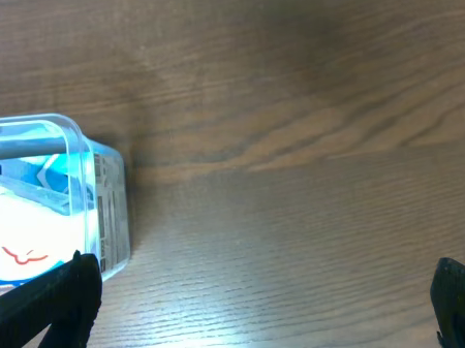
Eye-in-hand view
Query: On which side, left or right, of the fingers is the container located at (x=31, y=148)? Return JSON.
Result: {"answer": "left"}
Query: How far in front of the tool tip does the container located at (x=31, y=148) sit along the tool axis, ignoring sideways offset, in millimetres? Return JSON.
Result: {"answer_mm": 176}
